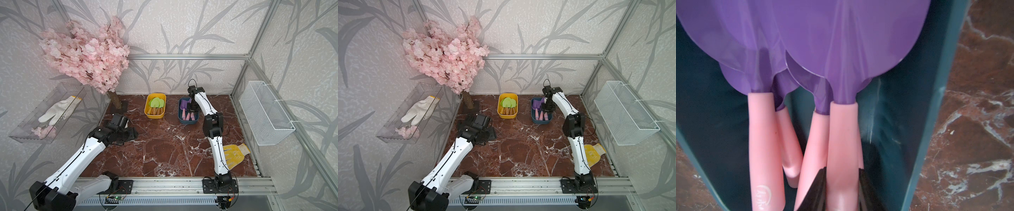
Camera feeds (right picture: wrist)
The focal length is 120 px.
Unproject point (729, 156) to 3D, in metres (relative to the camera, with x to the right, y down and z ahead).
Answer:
(-0.103, 0.043, 0.109)

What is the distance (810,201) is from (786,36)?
0.085m

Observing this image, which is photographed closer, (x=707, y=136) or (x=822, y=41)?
(x=822, y=41)

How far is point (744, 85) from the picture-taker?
0.093 metres

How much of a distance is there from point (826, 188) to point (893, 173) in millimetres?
63

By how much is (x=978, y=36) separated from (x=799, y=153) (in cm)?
20.5

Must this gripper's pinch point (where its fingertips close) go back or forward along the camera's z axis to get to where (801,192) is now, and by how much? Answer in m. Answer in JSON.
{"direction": "forward", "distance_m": 0.018}

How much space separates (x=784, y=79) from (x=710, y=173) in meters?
0.092

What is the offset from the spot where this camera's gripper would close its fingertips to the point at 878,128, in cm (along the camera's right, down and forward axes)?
(4.2, -2.6, 4.2)

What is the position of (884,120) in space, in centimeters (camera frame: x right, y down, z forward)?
(4.6, 1.5, 12.5)

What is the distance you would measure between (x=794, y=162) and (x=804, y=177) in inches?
0.99

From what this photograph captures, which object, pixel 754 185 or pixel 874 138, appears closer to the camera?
pixel 754 185

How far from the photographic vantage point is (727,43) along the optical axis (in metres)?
0.084

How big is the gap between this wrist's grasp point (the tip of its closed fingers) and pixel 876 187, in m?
0.067

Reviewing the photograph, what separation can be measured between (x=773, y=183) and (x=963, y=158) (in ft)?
0.730

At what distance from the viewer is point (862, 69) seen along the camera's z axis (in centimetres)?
6.8

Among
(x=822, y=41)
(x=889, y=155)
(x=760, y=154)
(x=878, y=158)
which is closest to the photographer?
(x=822, y=41)

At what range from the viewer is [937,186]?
0.572ft

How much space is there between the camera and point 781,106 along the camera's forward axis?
4.31 inches

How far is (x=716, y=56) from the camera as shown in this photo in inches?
3.33

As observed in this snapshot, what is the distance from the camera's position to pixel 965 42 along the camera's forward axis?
110mm

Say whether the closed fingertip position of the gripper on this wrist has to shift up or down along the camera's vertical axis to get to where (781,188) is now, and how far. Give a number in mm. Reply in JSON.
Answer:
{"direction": "down", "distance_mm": 19}

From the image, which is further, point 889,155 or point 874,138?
point 874,138

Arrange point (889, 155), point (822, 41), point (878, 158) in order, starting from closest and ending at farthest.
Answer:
point (822, 41) < point (889, 155) < point (878, 158)

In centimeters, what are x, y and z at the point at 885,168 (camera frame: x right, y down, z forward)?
(4.6, 6.0, 12.3)

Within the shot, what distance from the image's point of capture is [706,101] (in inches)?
3.66

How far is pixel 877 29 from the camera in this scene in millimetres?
61
